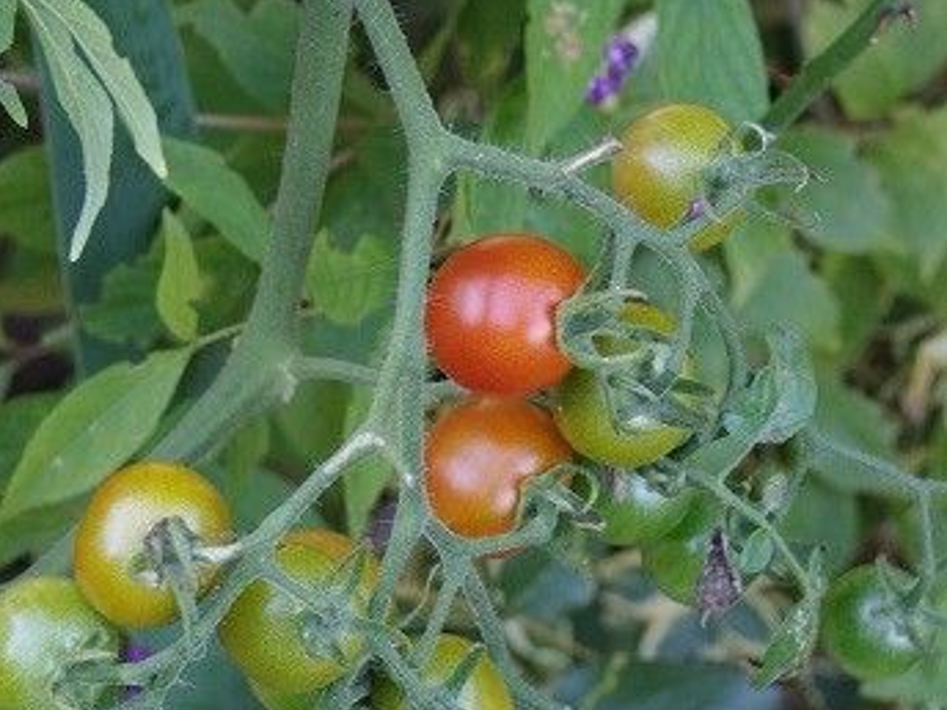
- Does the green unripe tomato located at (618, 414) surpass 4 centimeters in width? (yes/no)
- No
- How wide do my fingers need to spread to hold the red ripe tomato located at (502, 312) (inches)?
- 1.0 inches
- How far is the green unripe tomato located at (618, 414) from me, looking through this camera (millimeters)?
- 483 millimeters
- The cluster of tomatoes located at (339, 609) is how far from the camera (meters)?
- 0.478 meters
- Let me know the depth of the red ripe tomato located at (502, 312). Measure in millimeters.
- 490 millimeters
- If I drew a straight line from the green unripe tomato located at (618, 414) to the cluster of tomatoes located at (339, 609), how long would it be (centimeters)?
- 5.2 centimeters
